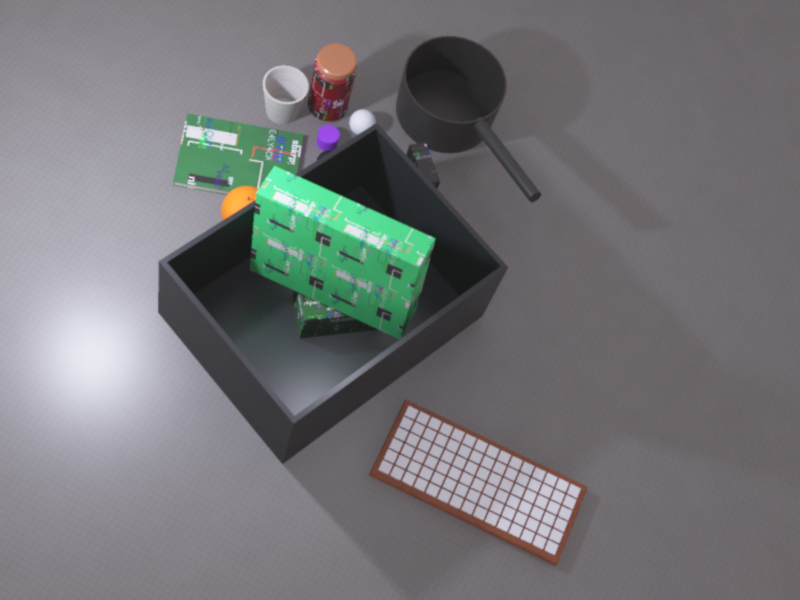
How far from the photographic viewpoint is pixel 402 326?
6.363 ft

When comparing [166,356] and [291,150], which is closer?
[166,356]

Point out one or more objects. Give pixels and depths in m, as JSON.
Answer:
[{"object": "book", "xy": [232, 154], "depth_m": 2.142}, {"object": "jar", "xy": [332, 82], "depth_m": 2.110}]

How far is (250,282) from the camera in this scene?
81.16 inches

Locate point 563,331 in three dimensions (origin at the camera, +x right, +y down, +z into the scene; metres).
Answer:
(0.257, 0.050, 2.119)

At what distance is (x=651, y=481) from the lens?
2.034 meters

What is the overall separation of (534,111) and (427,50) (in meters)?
0.216

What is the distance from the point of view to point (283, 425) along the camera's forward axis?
1.837 m

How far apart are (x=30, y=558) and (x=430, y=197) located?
0.765 meters

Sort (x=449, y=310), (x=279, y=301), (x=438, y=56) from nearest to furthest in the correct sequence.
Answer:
(x=449, y=310) → (x=279, y=301) → (x=438, y=56)

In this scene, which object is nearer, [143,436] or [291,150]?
[143,436]

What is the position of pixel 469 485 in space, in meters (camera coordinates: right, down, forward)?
(0.101, 0.271, 1.964)

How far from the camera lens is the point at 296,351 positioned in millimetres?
2025

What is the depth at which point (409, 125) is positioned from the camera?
220.4cm

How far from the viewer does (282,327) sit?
6.687ft

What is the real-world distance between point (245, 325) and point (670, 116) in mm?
845

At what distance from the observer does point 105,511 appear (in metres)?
1.876

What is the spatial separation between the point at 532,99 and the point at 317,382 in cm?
65.2
